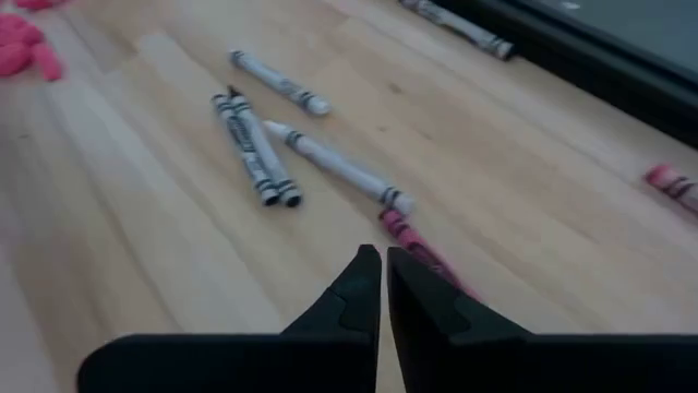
Q: If the magenta crayon at [674, 185] were shoved sideways into the grey crayon at [291, 198], which side of the magenta crayon at [674, 185] would take the hit, left or right, as the camera sees it?
A: Left
Q: If this photo were flipped left to right, would the grey crayon at [291, 198] appear to the right or left of the magenta crayon at [674, 185]?
A: Right
